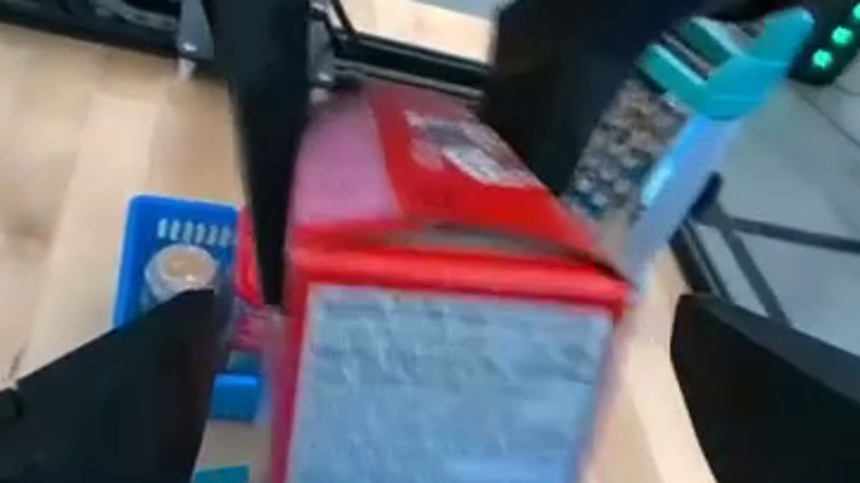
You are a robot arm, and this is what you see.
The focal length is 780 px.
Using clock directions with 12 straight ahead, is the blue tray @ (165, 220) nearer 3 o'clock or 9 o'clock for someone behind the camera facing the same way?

9 o'clock

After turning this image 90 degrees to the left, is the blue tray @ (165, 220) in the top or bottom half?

Bottom

